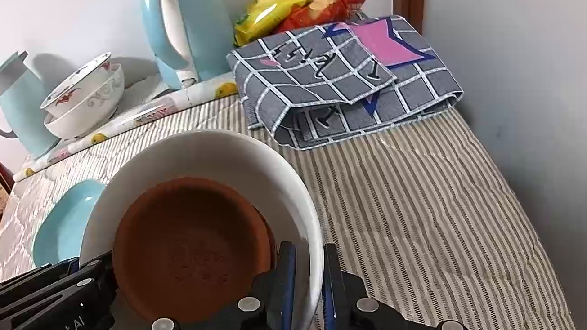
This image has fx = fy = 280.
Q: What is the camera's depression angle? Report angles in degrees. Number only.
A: 49
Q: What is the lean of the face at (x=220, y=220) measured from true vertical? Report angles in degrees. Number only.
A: 50
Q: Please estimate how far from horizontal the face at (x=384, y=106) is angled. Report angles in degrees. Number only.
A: 23
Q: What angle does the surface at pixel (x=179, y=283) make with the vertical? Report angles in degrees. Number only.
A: 64
